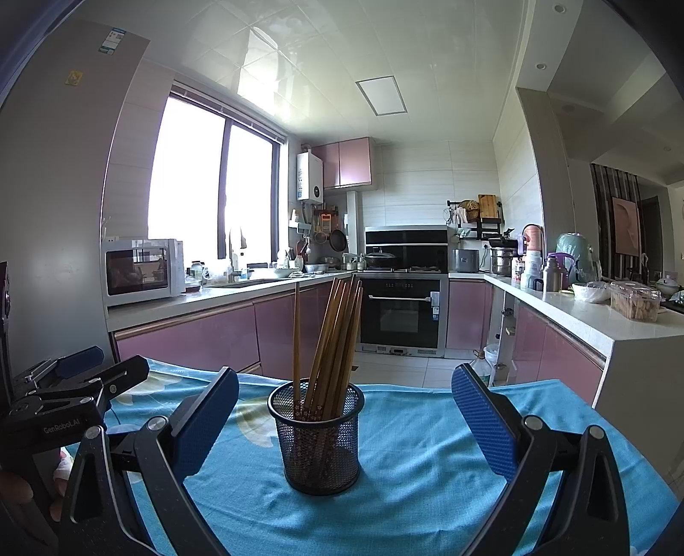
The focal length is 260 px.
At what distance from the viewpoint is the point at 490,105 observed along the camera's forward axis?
1564 mm

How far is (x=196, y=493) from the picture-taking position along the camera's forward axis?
0.591ft

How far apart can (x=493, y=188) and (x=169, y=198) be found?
118.60 inches

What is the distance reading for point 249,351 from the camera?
1.202 m

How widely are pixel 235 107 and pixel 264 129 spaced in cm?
42.9

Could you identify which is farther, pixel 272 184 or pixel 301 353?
pixel 272 184

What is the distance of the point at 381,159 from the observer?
2767 millimetres

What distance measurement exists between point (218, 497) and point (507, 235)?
2.248 metres

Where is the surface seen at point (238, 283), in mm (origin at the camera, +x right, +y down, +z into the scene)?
(-696, -81, 1650)

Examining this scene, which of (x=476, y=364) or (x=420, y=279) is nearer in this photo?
(x=476, y=364)

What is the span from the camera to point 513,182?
181.3 cm

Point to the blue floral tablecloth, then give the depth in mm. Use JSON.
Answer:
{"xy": [428, 471], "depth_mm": 226}

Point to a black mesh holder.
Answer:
(319, 445)

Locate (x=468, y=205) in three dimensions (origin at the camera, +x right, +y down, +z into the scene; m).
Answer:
(1.341, -0.960, 2.456)

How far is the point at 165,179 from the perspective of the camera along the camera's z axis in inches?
50.13

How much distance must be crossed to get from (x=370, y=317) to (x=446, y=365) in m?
0.858

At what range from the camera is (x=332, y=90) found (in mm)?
1631

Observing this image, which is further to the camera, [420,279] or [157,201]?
[420,279]

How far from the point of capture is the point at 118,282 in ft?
2.355
